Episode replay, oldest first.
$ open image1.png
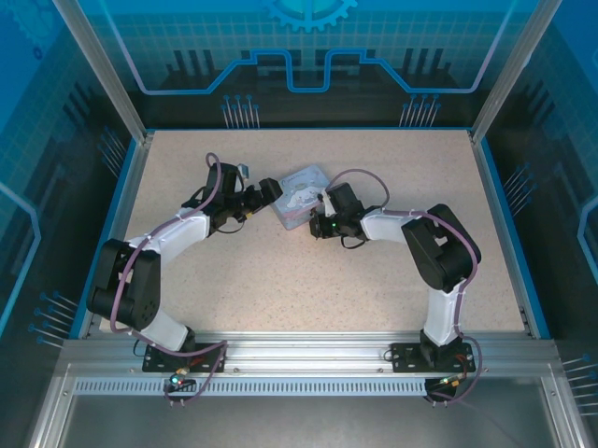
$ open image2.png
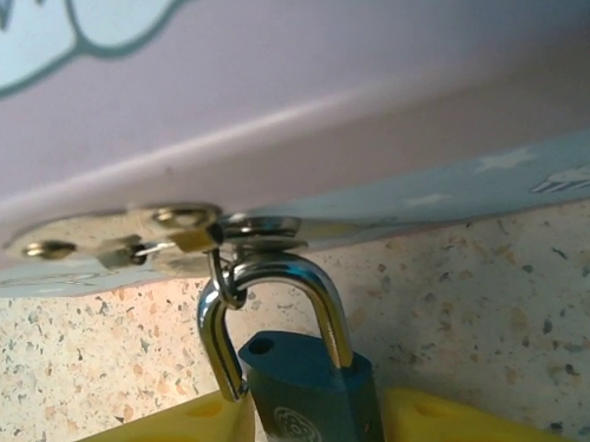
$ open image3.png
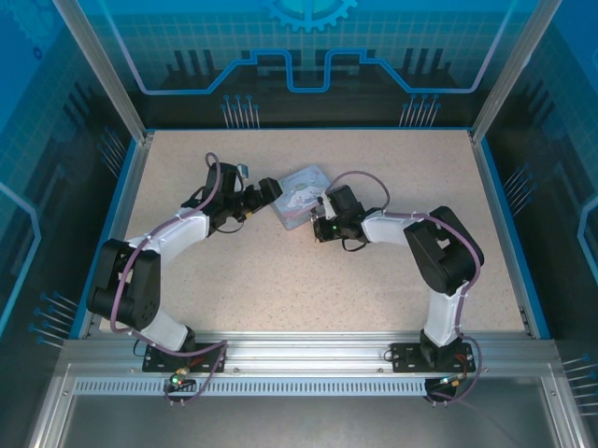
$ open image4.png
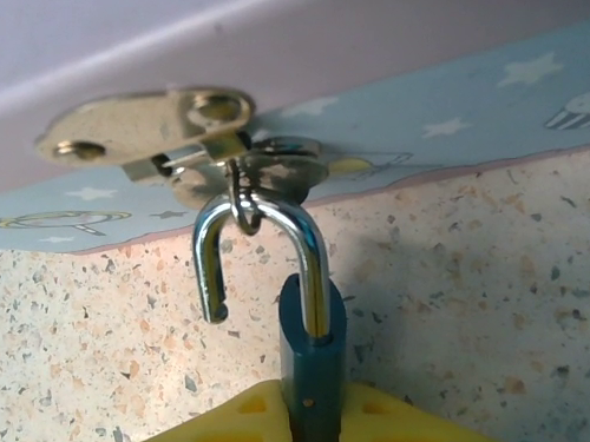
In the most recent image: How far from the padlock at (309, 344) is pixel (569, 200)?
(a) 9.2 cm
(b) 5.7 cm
(b) 5.7 cm
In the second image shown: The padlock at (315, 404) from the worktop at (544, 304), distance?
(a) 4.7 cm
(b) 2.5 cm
(a) 4.7 cm
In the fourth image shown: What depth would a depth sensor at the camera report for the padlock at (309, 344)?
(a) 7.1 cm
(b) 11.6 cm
(a) 7.1 cm
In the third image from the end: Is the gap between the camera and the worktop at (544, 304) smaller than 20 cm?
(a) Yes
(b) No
(a) Yes
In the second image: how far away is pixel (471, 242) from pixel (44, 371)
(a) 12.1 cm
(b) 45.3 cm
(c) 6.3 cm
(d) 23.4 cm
(a) 12.1 cm
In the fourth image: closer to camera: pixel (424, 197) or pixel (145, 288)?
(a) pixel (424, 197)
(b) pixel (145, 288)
(a) pixel (424, 197)
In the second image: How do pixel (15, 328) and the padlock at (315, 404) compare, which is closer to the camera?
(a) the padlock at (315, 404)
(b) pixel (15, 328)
(a) the padlock at (315, 404)
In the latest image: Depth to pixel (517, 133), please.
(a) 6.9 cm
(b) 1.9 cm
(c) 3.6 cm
(a) 6.9 cm
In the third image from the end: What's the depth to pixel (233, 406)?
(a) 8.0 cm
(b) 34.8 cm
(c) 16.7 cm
(a) 8.0 cm
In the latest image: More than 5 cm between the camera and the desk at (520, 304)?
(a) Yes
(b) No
(a) Yes
